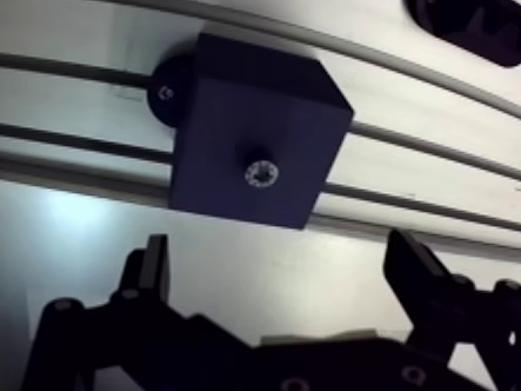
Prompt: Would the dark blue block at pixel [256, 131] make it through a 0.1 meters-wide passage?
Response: yes

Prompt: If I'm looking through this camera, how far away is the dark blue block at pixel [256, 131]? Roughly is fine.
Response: about 0.21 meters

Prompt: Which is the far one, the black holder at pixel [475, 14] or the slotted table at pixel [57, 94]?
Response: the slotted table

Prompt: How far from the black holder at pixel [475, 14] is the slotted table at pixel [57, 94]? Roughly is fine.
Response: about 0.25 meters

